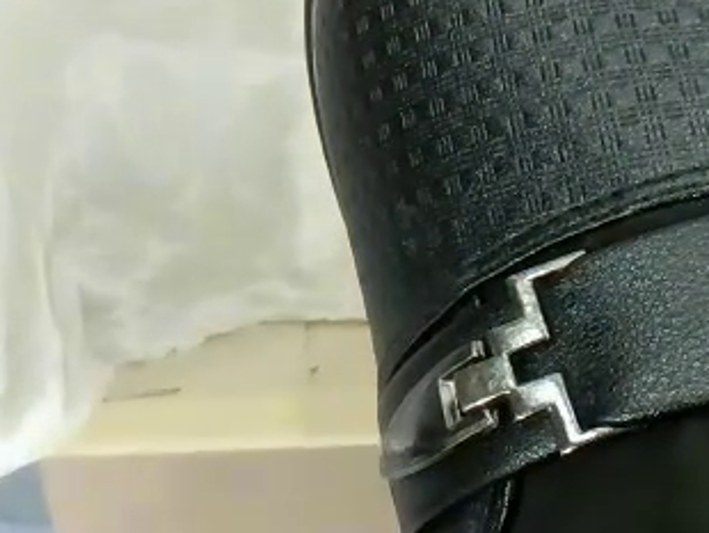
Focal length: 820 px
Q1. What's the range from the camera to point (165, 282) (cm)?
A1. ~34.4 cm.

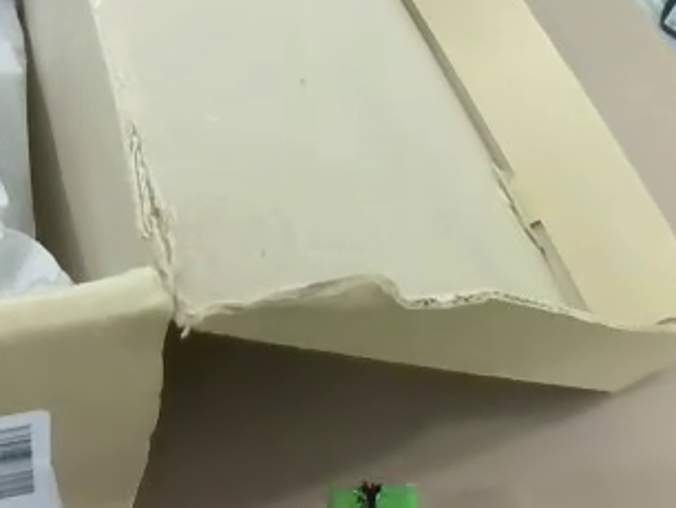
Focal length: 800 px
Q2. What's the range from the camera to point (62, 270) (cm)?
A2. ~17.3 cm.

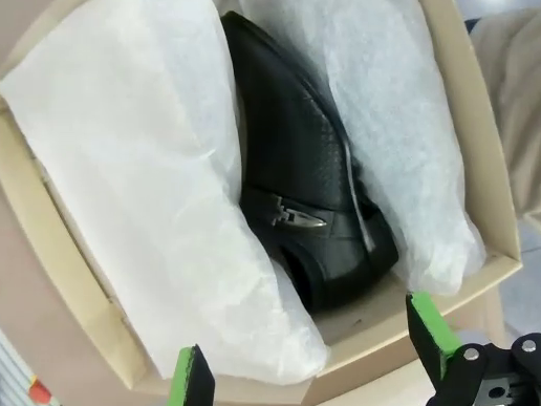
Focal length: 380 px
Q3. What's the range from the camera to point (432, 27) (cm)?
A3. ~28.5 cm.

